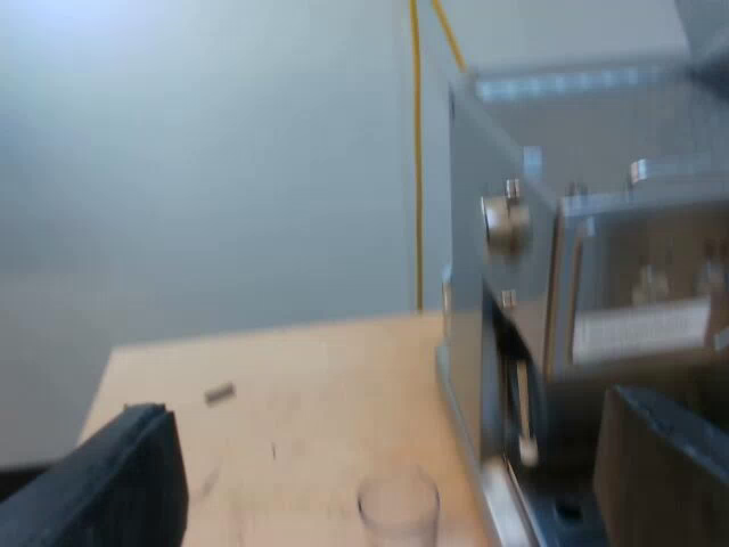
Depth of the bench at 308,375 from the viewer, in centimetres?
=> 74.2 centimetres.
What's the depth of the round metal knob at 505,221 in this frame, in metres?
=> Roughly 0.386 metres.
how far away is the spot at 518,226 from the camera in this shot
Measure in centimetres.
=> It's 37.7 centimetres away.
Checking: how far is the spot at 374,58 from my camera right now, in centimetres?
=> Roughly 113.8 centimetres from the viewpoint.
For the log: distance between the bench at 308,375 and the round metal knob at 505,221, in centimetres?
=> roughly 40.5 centimetres
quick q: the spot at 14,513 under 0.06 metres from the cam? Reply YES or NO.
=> NO
